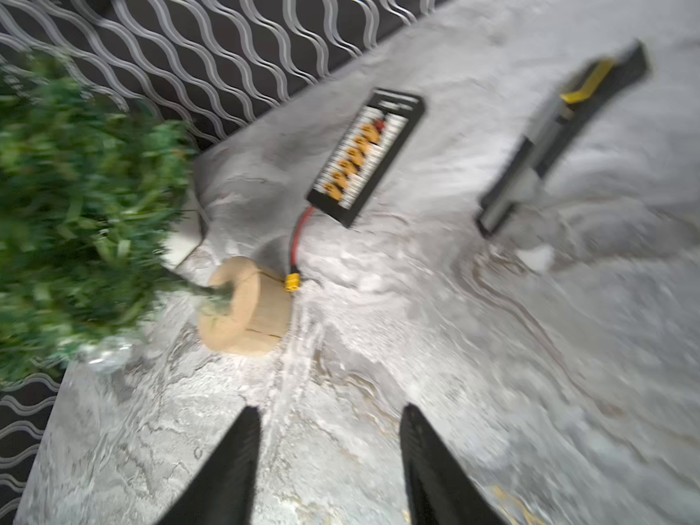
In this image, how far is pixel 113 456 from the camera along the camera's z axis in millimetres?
393

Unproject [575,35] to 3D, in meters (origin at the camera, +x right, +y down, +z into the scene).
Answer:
(0.191, -0.180, 0.255)

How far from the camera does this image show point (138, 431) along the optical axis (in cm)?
38.2

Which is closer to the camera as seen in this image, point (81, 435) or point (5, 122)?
point (5, 122)

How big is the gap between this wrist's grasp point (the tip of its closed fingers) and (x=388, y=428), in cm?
15.2

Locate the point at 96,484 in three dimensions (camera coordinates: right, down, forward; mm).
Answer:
(-349, 285, 391)

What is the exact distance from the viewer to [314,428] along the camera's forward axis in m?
0.258

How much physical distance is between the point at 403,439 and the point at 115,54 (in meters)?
0.630

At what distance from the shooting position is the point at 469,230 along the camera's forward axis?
0.808 ft

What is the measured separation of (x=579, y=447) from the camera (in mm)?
174

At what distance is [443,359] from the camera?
0.736ft

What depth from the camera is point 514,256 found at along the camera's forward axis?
223mm

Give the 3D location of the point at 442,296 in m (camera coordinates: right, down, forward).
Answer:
(0.073, 0.025, 0.240)

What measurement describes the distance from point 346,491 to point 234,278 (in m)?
0.204

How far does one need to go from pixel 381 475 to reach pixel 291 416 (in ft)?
0.314

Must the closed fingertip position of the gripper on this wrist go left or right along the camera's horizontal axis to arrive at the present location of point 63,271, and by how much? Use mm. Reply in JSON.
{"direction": "left", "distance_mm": 162}

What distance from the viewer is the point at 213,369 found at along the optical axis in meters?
0.348

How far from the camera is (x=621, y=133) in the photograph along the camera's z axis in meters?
0.215

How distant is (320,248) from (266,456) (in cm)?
25.5

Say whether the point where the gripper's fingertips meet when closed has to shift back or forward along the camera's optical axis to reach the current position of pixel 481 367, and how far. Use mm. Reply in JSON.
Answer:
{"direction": "forward", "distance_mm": 115}

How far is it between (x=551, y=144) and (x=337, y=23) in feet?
1.100

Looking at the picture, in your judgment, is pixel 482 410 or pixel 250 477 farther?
pixel 482 410

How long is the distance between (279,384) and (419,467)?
23.7 centimetres

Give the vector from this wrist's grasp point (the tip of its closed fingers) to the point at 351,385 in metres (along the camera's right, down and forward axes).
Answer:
(0.005, 0.049, 0.157)

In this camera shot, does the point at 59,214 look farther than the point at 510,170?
No

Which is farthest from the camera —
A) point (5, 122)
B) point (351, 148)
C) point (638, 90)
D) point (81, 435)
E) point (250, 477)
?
point (81, 435)

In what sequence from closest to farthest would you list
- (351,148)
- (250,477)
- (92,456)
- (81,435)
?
(250,477) → (351,148) → (92,456) → (81,435)
